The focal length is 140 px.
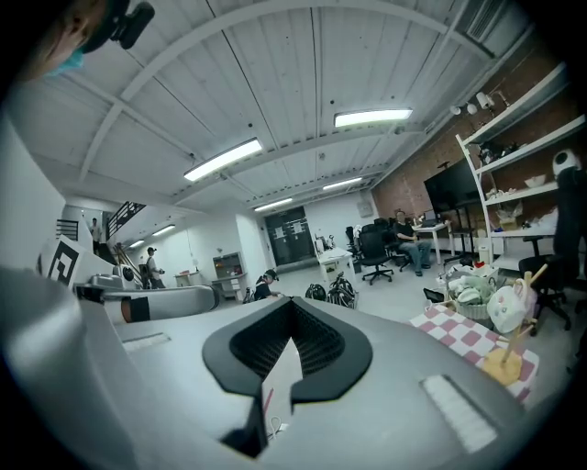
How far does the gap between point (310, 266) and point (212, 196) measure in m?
3.885

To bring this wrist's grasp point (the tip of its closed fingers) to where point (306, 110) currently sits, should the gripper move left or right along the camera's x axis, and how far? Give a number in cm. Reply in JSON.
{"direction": "right", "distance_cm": 19.0}

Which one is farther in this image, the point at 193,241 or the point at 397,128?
the point at 193,241

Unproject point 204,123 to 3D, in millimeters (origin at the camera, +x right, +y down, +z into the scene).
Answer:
(-1133, -1366, 1303)

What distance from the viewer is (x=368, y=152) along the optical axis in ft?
9.981

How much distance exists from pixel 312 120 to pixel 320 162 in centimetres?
141.8

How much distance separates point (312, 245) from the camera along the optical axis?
192.52 inches

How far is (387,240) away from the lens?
10.694 ft

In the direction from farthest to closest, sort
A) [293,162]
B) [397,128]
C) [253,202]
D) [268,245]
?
1. [268,245]
2. [253,202]
3. [293,162]
4. [397,128]

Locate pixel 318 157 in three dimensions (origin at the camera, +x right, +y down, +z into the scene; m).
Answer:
(0.564, -1.666, 2.876)

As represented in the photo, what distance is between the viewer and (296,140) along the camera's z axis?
219.0 cm

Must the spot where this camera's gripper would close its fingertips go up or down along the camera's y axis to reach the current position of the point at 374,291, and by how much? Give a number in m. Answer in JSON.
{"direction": "down", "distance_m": 1.003}

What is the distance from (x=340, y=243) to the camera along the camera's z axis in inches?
187.38

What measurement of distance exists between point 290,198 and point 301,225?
3.843 feet

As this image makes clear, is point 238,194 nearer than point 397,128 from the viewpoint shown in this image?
No

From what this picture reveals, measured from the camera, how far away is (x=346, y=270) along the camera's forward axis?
3.776 meters

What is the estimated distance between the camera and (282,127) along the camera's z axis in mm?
1802

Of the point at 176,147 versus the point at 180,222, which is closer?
the point at 176,147

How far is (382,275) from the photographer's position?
2595mm

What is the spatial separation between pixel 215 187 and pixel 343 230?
13.737 ft

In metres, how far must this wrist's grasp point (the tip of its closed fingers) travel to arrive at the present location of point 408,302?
2.291

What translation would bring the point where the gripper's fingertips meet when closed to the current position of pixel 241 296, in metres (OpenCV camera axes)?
(-1.363, 1.678, 3.218)

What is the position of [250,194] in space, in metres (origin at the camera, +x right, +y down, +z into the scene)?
(-1.281, -1.114, 3.965)

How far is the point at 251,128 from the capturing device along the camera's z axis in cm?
168.2

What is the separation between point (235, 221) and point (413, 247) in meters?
4.262

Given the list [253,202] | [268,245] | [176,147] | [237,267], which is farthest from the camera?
[268,245]

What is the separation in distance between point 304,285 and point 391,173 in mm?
4349
